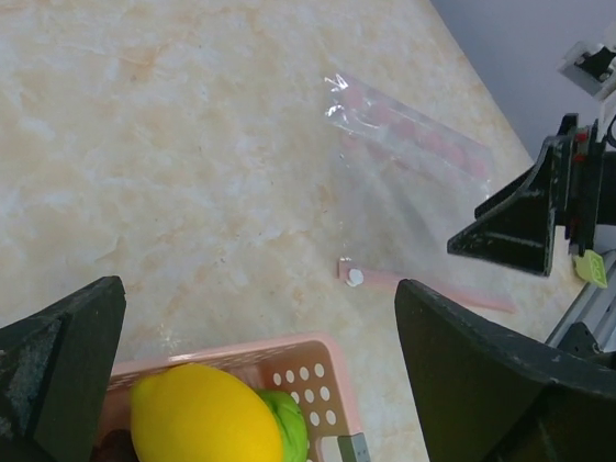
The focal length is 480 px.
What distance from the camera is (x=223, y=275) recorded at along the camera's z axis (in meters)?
0.373

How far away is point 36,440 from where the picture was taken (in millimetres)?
87

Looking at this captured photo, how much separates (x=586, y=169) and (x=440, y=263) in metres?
0.201

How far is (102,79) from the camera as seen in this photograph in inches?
14.65

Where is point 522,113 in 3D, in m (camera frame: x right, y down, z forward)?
(0.342, -0.190, 0.803)

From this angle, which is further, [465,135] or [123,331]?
[465,135]

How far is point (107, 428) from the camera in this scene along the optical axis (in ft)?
0.935

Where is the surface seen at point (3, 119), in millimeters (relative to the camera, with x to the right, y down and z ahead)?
(-216, -80, 314)

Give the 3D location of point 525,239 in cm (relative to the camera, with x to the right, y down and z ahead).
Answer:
(16.3, 0.7, 37.7)

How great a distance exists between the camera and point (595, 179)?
361 mm

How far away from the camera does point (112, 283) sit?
0.445ft

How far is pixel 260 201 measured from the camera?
0.422 metres

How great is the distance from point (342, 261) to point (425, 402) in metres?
0.328

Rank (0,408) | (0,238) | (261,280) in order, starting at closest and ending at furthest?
1. (0,408)
2. (0,238)
3. (261,280)

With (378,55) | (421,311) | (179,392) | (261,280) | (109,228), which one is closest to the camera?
(421,311)

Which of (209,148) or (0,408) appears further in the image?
(209,148)

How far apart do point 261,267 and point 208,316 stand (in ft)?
0.221

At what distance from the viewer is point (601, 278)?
0.691 m

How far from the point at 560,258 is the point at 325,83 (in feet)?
1.364

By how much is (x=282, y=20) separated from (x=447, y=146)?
264 mm

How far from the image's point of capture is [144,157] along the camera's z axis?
1.212ft

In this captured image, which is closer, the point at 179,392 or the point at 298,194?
the point at 179,392

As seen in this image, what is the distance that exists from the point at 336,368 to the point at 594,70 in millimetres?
277
